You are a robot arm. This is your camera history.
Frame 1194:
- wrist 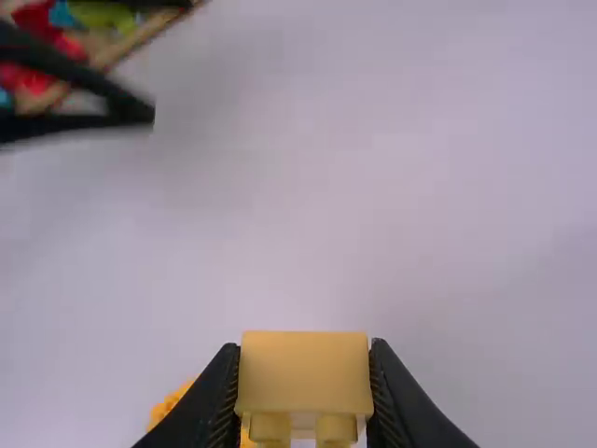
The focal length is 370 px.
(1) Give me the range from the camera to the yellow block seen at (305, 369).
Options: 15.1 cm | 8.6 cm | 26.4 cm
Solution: 8.6 cm
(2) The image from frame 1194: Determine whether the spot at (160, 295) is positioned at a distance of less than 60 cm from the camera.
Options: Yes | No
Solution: Yes
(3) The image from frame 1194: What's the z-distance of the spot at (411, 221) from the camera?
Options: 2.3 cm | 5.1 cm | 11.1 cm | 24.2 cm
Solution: 24.2 cm
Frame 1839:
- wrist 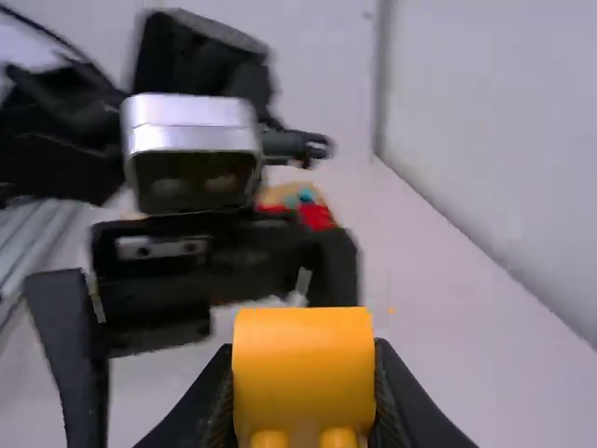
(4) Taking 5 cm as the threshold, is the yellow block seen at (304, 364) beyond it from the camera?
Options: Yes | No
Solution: Yes
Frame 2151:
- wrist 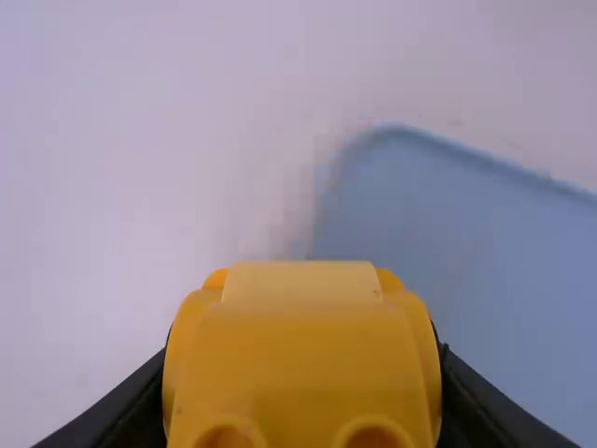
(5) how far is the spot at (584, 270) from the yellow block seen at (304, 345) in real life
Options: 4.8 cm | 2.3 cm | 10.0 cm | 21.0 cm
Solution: 21.0 cm
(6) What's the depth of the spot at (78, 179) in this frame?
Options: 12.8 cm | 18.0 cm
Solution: 18.0 cm
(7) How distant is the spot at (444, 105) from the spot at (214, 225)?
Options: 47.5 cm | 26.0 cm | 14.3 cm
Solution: 14.3 cm
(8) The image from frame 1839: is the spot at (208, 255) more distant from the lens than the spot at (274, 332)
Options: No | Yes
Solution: Yes
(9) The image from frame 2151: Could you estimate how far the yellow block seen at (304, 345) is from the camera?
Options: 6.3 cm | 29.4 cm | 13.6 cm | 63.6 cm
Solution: 6.3 cm
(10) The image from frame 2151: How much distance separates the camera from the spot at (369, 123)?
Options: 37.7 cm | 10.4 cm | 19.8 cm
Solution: 19.8 cm
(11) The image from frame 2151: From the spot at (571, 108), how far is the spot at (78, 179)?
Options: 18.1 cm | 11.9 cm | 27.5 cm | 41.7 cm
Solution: 27.5 cm
